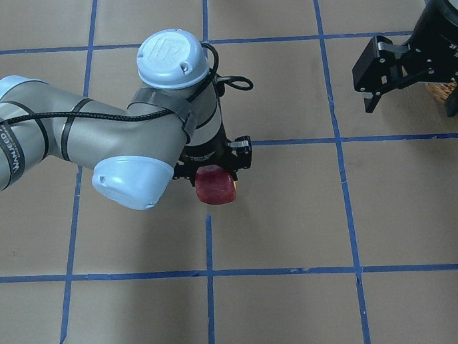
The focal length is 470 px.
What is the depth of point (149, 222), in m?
0.83
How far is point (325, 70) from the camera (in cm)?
93.8
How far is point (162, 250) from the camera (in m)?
0.80
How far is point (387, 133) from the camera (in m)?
0.87
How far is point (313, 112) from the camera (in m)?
0.90
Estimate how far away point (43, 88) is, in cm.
51.5
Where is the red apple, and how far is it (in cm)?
(214, 185), 75.3 cm
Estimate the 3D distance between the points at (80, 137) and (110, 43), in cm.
55.1
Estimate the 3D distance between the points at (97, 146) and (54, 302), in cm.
41.1
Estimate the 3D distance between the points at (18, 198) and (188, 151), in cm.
40.5
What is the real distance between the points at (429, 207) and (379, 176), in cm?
9.7
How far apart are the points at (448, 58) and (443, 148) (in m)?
0.51
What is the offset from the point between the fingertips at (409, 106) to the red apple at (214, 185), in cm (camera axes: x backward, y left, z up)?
-21.4, 21.7, -10.6
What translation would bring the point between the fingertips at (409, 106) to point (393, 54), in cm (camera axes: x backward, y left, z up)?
8.3, 5.3, 4.3
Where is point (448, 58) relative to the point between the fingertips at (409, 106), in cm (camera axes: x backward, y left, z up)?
12.8, 2.4, 3.0
